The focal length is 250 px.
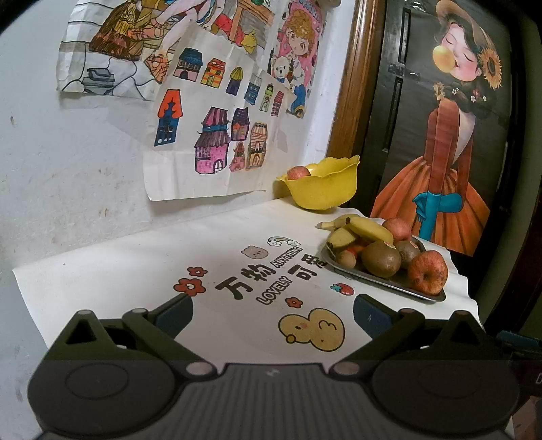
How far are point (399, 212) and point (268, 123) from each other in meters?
0.688

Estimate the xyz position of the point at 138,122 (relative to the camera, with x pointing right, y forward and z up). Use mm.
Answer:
(-160, 247, 134)

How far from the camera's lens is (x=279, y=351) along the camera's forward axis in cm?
18.1

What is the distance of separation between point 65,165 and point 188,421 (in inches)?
10.46

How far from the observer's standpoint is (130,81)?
21.0 cm

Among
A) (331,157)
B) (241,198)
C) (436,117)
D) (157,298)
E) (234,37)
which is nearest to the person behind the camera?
(157,298)

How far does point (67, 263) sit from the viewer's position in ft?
0.643

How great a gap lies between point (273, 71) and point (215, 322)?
1.587 ft

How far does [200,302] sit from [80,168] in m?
0.191

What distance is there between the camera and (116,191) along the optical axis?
25.6 centimetres

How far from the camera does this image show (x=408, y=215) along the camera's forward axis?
920mm

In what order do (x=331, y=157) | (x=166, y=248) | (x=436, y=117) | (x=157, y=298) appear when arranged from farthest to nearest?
(x=436, y=117) > (x=331, y=157) > (x=166, y=248) > (x=157, y=298)

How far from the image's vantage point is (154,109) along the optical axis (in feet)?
0.850

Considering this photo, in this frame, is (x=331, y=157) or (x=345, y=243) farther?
(x=331, y=157)

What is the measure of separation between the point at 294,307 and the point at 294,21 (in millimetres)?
595

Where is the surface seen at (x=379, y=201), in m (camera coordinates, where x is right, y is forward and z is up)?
(0.424, 0.931, 0.134)

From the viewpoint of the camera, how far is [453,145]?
78.4cm

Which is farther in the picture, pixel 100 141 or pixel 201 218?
pixel 201 218

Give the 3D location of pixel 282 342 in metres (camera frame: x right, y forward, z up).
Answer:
(0.008, 0.190, -0.086)

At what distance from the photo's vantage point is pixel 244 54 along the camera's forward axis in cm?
33.5

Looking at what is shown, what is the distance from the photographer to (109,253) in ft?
0.779

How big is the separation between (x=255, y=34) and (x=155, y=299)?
17.68 inches

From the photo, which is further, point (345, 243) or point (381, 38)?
point (381, 38)
